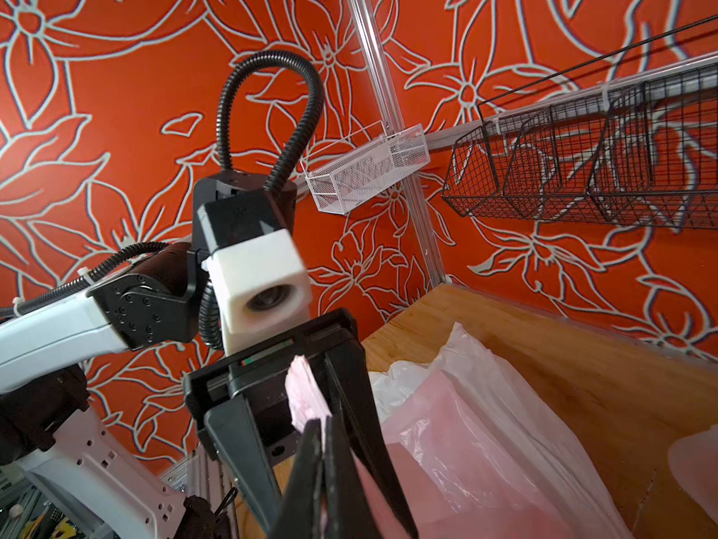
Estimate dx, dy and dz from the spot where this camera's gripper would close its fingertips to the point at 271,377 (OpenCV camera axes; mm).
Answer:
(-35, 3, 58)

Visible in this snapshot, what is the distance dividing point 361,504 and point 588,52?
603mm

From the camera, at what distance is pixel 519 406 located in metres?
0.476

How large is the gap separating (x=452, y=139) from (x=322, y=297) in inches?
18.64

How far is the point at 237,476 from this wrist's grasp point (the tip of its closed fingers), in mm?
68

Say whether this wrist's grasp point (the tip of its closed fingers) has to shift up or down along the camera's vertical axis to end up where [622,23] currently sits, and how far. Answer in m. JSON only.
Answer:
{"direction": "up", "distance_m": 0.341}

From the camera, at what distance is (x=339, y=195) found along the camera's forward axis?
61.3 cm

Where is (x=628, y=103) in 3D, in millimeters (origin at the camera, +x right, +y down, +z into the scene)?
(349, -204, 435)

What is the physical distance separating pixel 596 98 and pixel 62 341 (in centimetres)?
69.1

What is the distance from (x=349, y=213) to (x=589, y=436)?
612 mm

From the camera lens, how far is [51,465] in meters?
0.290

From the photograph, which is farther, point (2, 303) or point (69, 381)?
point (2, 303)

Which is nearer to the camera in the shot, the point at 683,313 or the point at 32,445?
the point at 32,445

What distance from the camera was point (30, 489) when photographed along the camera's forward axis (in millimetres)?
762

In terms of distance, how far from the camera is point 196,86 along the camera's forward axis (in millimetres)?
574

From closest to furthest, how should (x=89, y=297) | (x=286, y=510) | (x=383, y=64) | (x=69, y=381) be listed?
(x=286, y=510) < (x=89, y=297) < (x=69, y=381) < (x=383, y=64)

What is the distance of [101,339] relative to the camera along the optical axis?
248 millimetres

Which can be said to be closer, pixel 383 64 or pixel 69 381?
pixel 69 381

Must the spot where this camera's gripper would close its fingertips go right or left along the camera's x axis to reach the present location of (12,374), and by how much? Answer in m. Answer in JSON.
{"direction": "left", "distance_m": 0.321}

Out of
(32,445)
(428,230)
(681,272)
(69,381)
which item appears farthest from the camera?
(428,230)

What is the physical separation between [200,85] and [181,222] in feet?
0.868

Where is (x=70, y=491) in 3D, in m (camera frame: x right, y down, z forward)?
(-0.326, 0.234, 0.309)

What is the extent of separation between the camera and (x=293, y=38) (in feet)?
2.160

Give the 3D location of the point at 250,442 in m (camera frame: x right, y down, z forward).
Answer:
(-0.050, 0.073, 0.134)

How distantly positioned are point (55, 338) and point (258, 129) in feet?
1.772

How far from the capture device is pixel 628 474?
0.428 m

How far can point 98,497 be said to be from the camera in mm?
320
